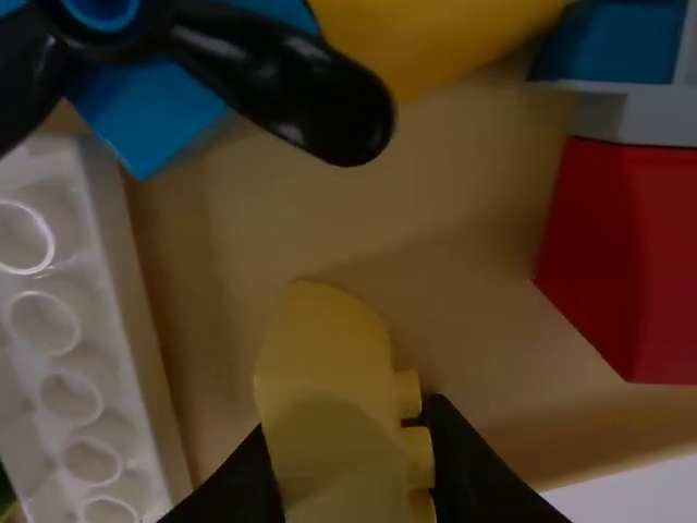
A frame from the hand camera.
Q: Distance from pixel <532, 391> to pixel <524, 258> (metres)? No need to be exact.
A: 0.03 m
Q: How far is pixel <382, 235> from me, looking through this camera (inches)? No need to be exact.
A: 3 in
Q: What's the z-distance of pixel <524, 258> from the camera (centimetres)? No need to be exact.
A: 8 cm
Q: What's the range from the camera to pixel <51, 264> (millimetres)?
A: 67 mm
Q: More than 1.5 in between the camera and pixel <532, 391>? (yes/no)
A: Yes
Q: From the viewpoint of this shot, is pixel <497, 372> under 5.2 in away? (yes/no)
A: Yes
